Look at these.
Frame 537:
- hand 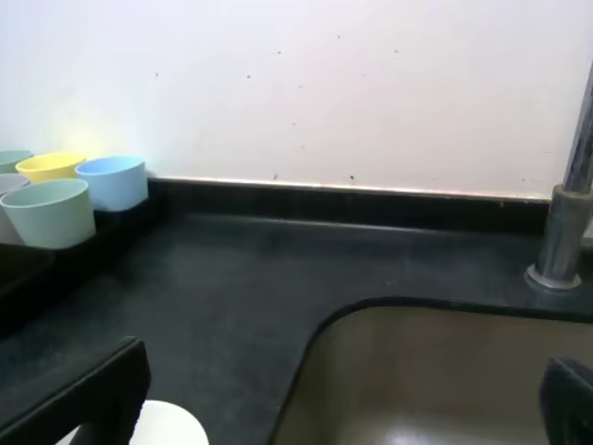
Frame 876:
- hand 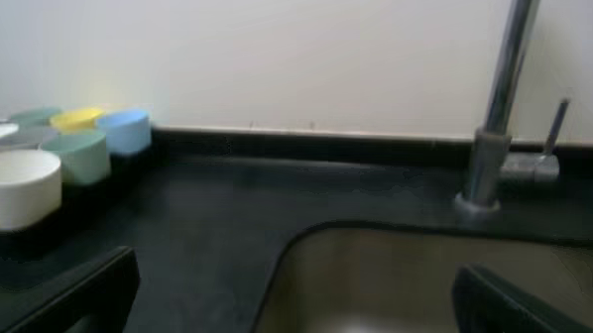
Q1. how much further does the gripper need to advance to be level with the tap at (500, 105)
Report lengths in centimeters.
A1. Approximately 25 cm

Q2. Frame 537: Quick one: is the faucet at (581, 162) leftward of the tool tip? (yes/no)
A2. No

